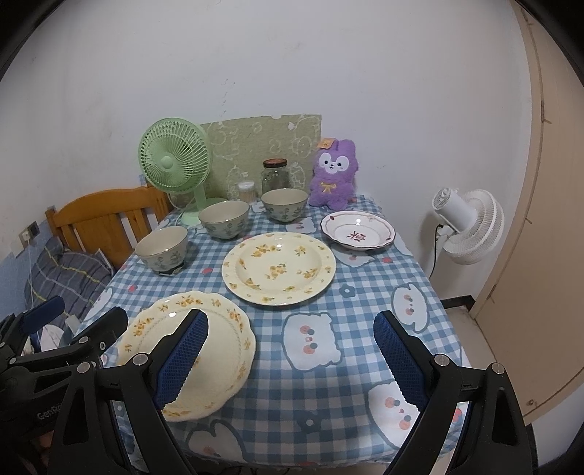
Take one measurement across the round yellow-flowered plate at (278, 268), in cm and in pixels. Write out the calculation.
Actual span ≈ 20.3 cm
Edges: (222, 269), (335, 269)
Span in pixels = 335 - 222 = 113 px
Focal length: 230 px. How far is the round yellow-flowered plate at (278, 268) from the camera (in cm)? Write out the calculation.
Depth = focal length × actual span / span in pixels = 230 × 20.3 / 113 = 41.3 cm
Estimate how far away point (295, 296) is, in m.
0.34
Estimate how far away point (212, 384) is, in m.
0.23
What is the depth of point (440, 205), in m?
0.60
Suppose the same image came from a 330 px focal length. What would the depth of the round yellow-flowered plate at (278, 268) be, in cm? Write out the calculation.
Depth = focal length × actual span / span in pixels = 330 × 20.3 / 113 = 59.3 cm
